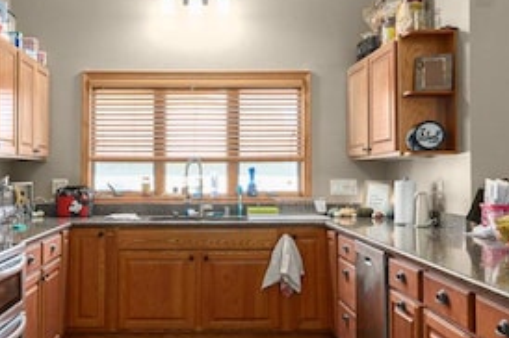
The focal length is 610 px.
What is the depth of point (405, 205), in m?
3.959
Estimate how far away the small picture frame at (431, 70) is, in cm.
358.2
